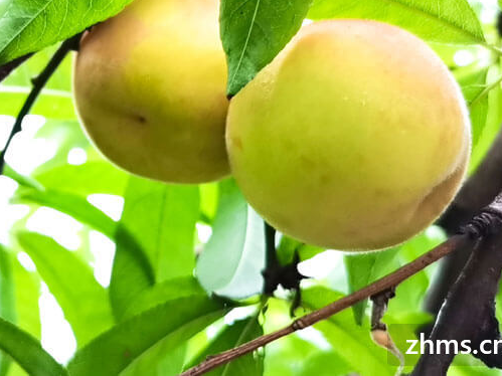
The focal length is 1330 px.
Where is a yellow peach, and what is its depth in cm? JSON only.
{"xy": [349, 137], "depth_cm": 37.0}
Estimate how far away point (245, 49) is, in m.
0.347
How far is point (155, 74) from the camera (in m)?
0.419
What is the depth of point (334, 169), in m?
0.371
